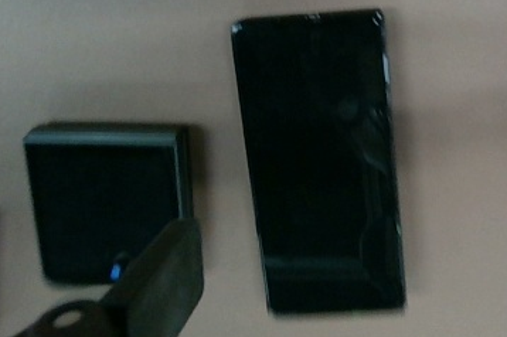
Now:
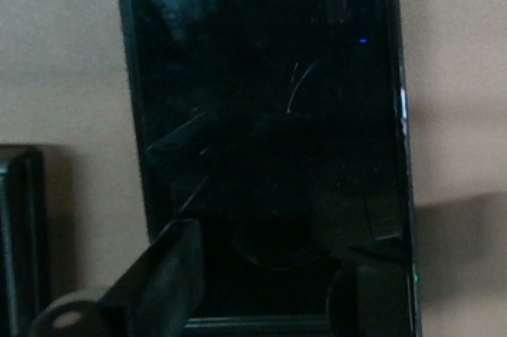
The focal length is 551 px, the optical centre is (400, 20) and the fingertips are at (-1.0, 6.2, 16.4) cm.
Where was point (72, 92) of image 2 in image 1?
[204, 95]
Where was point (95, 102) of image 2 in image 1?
[216, 100]
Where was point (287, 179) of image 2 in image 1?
[325, 145]
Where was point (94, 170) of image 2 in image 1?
[217, 140]
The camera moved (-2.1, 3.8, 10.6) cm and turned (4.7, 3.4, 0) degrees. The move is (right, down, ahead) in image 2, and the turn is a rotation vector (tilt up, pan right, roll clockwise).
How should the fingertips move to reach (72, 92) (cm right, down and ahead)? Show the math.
In image 1: (204, 95)
Lens distortion: small
Corrected for the turn = (204, 95) rotated by (-4.7, -3.4, 0) degrees = (163, 144)
Parallax in x = 163 - 72 = 91 px
Pixels from centre = 163 - 400 = -237 px
Depth = (focal length * move right - pixels from centre * move ahead) / parallax = (551 * (-2.1) - (-237) * 10.6) / 91 = (-1157.1 - (-2512.2)) / 91 = 1355.1 / 91 = 14.9 cm
Right of the camera = (x - centre x) * depth / focal length = (72 - 400) * 14.9 / 551 = -8.9 cm
Down from the camera = (y - centre y) * depth / focal length = (92 - 20) * 14.9 / 551 = 1.9 cm
From the fingertips = (right, down, depth) - fingertips = (-8.9, 1.9, 14.9) - (-1.0, 6.2, 16.4) = (-7.9, -4.3, -1.5) cm
Between the fingers? no
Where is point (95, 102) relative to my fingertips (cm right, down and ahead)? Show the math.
In image 1: (216, 100)
Lens distortion: small
Corrected for the turn = (216, 100) rotated by (-4.7, -3.4, 0) degrees = (176, 149)
Parallax in x = 176 - 95 = 81 px
Pixels from centre = 176 - 400 = -224 px
Depth = (focal length * move right - pixels from centre * move ahead) / parallax = (551 * (-2.1) - (-224) * 10.6) / 81 = (-1157.1 - (-2374.4)) / 81 = 1217.3 / 81 = 15.0 cm
Right of the camera = (x - centre x) * depth / focal length = (95 - 400) * 15.0 / 551 = -8.3 cm
Down from the camera = (y - centre y) * depth / focal length = (102 - 20) * 15.0 / 551 = 2.2 cm
From the fingertips = (right, down, depth) - fingertips = (-8.3, 2.2, 15.0) - (-1.0, 6.2, 16.4) = (-7.3, -4.0, -1.4) cm
Between the fingers? no
